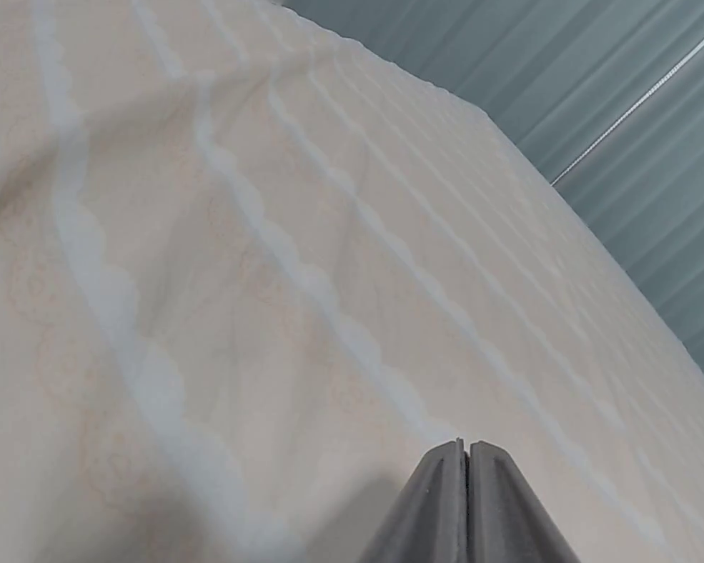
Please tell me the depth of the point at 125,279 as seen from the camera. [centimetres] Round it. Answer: 11 centimetres
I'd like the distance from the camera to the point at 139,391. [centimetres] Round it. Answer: 10 centimetres
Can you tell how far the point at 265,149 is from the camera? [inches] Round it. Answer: 8 inches
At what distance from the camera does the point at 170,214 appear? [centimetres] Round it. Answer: 14 centimetres
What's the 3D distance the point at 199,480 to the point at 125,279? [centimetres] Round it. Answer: 6 centimetres
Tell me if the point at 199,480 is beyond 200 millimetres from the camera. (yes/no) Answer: no
